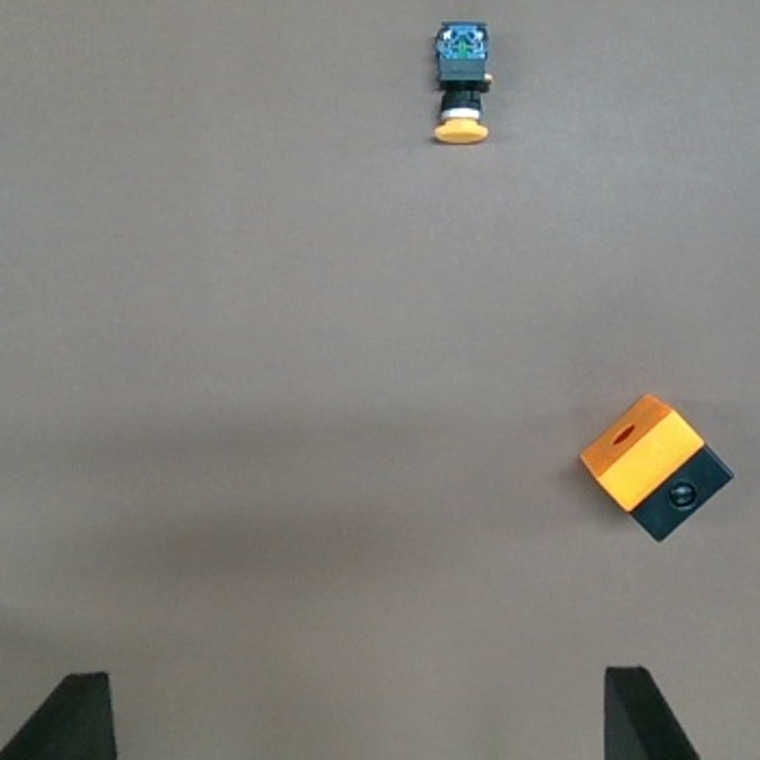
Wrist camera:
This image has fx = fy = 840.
Q: lateral offset of the orange cube located at (654, 464) from the end effector's fingertips. 18.0 cm right
What depth does the camera see the orange cube located at (654, 464) at? 57.6 cm
